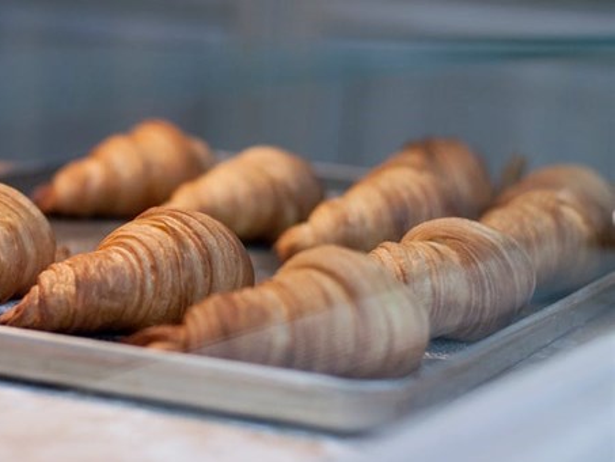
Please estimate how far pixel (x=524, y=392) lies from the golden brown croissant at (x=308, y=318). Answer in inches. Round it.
It comes to 4 inches.
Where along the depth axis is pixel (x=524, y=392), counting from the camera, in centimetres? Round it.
The camera is 86 centimetres from pixel (x=524, y=392).
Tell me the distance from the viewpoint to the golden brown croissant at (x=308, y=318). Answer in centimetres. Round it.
Roughly 91 centimetres from the viewpoint.
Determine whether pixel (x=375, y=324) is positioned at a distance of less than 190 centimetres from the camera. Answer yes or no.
yes
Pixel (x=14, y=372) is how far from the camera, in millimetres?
Maybe 951 millimetres.
